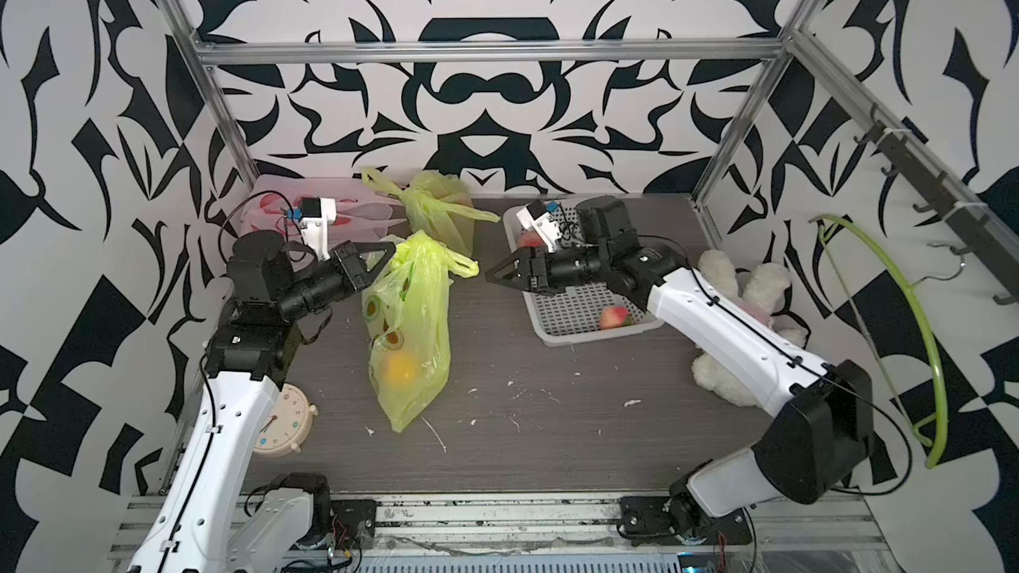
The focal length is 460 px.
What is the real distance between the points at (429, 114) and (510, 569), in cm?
89.8
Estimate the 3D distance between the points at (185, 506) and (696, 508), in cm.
64.1
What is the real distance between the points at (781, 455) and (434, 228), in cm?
72.6
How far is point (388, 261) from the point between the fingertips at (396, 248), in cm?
2.5
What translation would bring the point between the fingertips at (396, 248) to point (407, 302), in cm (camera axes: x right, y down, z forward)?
1.5, 8.0, 0.2
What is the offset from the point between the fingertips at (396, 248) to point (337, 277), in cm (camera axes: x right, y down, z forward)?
-6.6, 3.7, -7.7
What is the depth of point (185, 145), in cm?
94.2
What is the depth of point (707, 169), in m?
1.204
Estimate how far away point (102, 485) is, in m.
0.712
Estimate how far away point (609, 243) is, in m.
0.618
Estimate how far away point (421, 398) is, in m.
0.728
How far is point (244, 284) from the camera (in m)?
0.508
